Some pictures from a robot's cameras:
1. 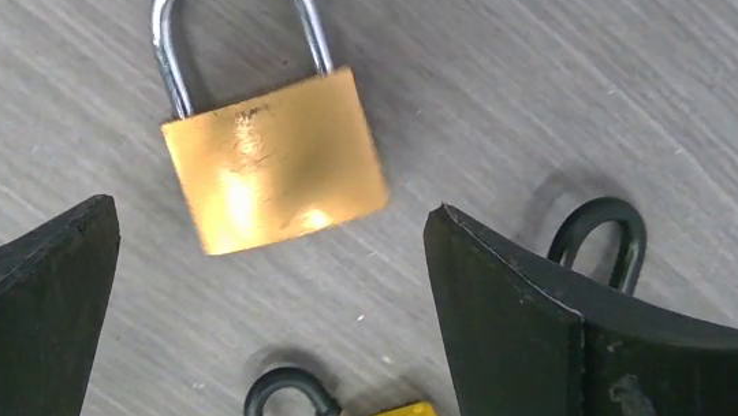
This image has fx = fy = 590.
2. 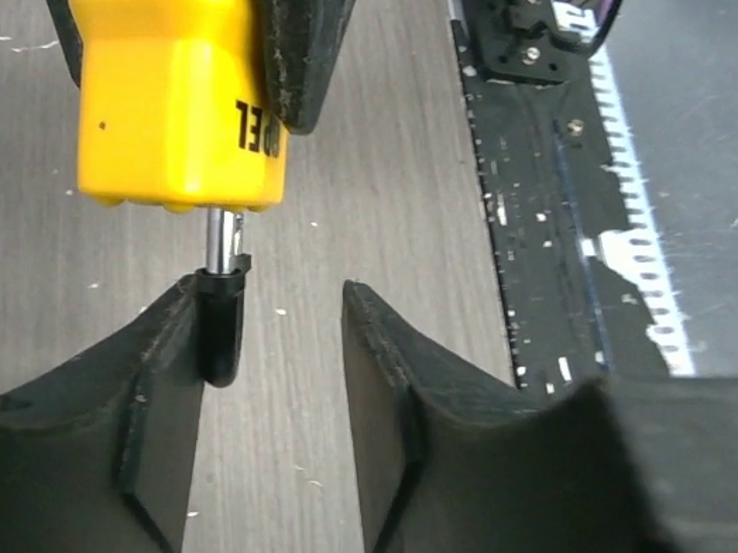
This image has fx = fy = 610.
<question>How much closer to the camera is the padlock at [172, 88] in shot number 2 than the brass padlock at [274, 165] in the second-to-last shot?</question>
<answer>103mm</answer>
